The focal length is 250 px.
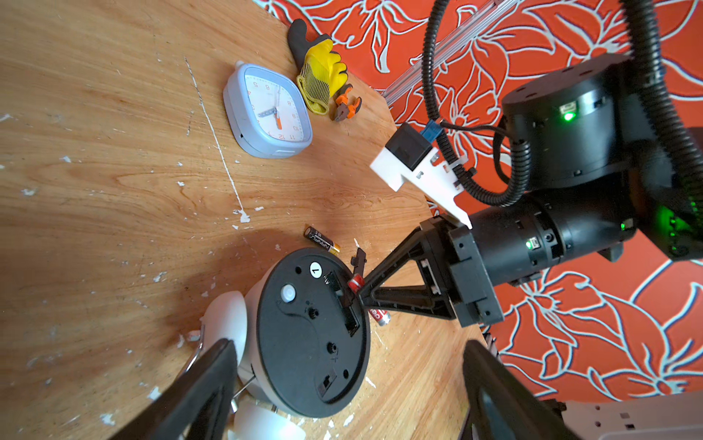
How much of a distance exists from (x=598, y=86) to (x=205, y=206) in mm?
288

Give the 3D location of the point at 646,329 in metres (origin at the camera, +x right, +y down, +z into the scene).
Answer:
(0.604, 0.227, 0.511)

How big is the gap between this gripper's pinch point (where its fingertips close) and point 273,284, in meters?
0.100

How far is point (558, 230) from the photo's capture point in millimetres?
173

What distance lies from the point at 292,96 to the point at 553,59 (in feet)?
2.165

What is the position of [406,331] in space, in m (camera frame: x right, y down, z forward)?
(0.077, 0.169, 0.374)

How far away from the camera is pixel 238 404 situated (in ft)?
0.555

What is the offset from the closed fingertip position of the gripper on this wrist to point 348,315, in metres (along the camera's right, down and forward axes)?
(-0.007, 0.035, 0.125)

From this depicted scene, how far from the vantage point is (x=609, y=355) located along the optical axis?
1.783 ft

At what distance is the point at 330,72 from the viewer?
0.482 metres

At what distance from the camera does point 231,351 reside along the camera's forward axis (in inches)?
3.34

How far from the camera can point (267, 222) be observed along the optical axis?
26.1 cm

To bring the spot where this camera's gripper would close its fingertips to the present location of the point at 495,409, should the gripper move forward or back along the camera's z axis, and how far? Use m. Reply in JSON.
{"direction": "back", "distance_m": 0.027}

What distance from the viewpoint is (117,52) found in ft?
0.691

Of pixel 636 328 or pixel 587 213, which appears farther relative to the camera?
pixel 636 328

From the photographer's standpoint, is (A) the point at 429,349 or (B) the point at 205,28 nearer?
(B) the point at 205,28

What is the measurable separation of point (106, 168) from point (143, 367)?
129 millimetres

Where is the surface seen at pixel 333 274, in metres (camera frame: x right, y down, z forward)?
(-0.020, 0.053, 0.226)

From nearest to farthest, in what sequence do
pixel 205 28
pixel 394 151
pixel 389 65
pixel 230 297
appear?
pixel 230 297 < pixel 394 151 < pixel 205 28 < pixel 389 65

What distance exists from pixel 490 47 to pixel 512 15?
0.265 ft

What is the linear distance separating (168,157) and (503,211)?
0.281 m

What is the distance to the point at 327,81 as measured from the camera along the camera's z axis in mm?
453

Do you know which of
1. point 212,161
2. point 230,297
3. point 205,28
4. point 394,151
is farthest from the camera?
point 205,28

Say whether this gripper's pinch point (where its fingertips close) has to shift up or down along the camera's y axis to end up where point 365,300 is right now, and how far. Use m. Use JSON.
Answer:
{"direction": "down", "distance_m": 0.026}

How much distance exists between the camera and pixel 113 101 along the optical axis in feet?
0.635

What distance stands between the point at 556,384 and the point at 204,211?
0.825 metres

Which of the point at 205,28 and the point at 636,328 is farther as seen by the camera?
the point at 636,328
